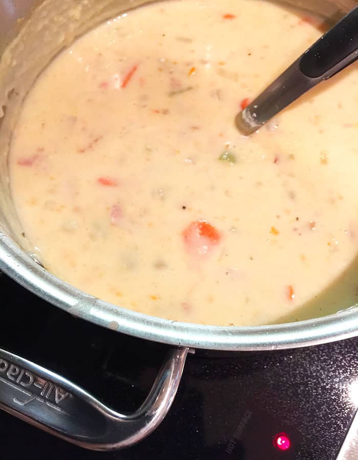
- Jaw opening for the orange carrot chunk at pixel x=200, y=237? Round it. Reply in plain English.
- Just about 0.02 m.
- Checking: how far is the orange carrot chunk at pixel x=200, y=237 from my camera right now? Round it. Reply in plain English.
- It's 0.43 m away.
